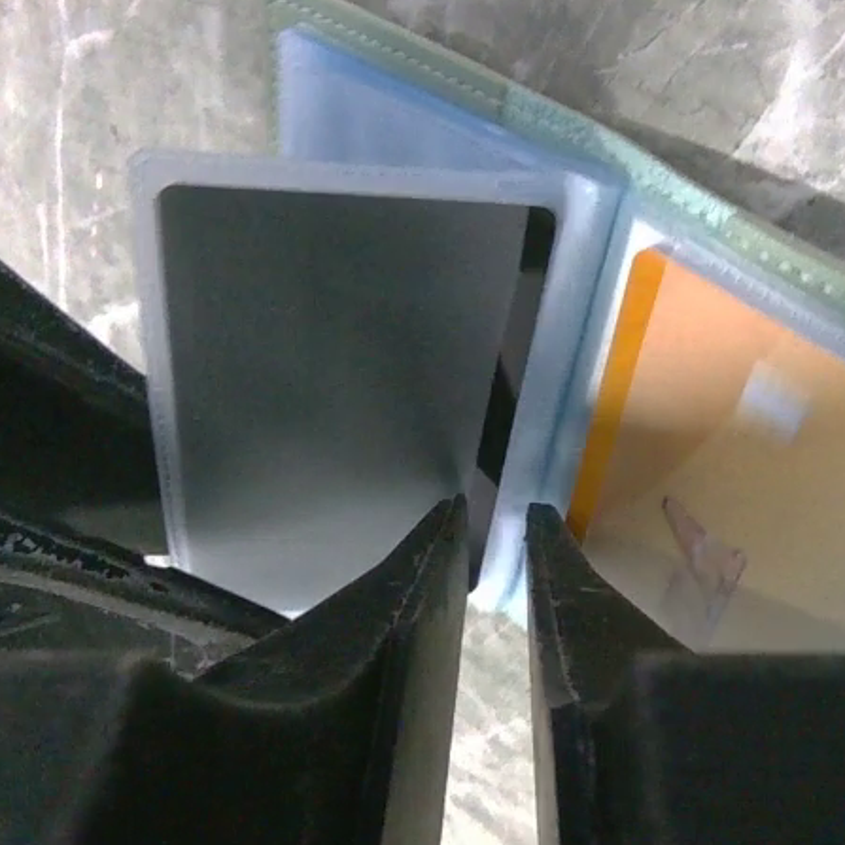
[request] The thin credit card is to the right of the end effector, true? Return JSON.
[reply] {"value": true}
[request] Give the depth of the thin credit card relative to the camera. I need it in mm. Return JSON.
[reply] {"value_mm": 110}
